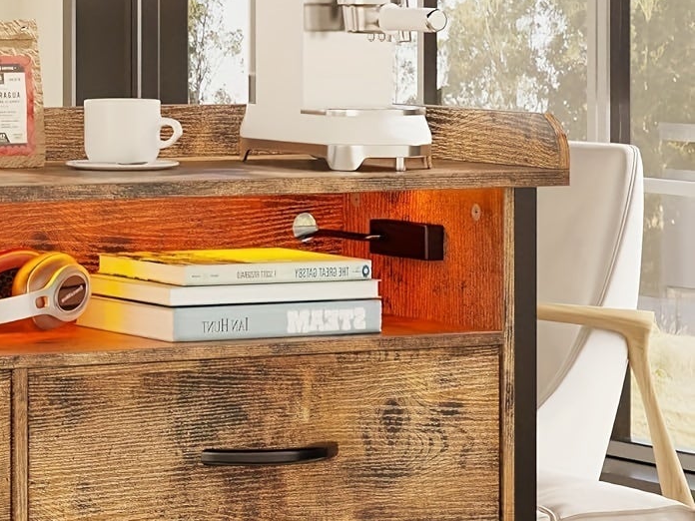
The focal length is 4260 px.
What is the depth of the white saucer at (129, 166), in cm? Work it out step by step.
Opposite edges: (66, 164), (178, 164)
True span ≈ 12.7 cm
Span in the image = 178 - 66 = 112 px
Depth = focal length · true span / span in the image = 4260 · 12.7 / 112 = 483.1 cm
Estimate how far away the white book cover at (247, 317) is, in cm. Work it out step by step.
Opposite edges: (80, 317), (381, 319)
True span ≈ 32.5 cm
Span in the image = √((381 - 80)² + (319 - 317)²) = 301 px
Depth = focal length · true span / span in the image = 4260 · 32.5 / 301 = 460.0 cm
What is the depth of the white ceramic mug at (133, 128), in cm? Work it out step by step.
Opposite edges: (83, 133), (183, 133)
True span ≈ 11.3 cm
Span in the image = 183 - 83 = 100 px
Depth = focal length · true span / span in the image = 4260 · 11.3 / 100 = 481.4 cm
